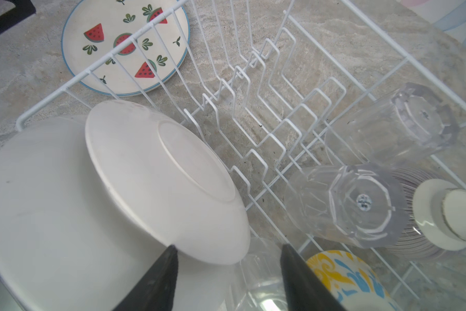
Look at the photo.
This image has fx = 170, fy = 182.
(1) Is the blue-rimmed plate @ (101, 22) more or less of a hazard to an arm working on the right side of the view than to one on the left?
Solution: Less
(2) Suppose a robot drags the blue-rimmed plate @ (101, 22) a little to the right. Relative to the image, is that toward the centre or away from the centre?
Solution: Toward the centre
